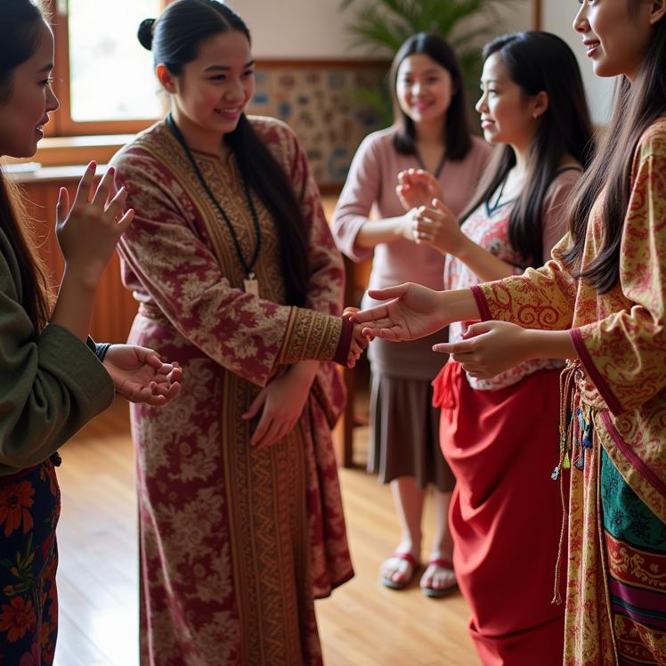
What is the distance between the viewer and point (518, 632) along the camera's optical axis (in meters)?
2.38

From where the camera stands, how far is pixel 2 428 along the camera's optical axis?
147 centimetres

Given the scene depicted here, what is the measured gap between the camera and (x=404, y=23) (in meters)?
5.51

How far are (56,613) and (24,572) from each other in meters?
0.18

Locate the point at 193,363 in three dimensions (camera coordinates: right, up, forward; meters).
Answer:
(-0.29, -0.06, 2.29)

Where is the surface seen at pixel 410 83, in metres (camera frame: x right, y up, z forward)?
(0.24, 0.76, 3.31)

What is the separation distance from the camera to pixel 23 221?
68.2 inches

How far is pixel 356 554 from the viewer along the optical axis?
359 cm

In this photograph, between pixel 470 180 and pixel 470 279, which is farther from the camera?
pixel 470 180

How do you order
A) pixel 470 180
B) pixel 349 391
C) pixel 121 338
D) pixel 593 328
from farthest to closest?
1. pixel 121 338
2. pixel 349 391
3. pixel 470 180
4. pixel 593 328

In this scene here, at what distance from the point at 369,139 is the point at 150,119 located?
2.36m

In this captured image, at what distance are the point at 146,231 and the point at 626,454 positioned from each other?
42.4 inches

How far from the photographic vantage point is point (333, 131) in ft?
18.4

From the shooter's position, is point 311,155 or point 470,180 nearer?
point 470,180

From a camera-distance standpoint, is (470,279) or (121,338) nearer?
(470,279)

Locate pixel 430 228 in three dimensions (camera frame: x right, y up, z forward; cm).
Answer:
(22, 23, 245)

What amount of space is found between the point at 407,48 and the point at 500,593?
1740 millimetres

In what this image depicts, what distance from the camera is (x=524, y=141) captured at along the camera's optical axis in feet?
8.33

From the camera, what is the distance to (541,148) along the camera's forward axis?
2483 millimetres

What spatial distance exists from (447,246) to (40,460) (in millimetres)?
1155

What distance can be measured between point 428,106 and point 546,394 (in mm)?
1274

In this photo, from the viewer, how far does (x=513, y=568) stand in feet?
7.85

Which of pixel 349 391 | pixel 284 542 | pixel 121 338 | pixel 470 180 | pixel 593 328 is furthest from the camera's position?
pixel 121 338
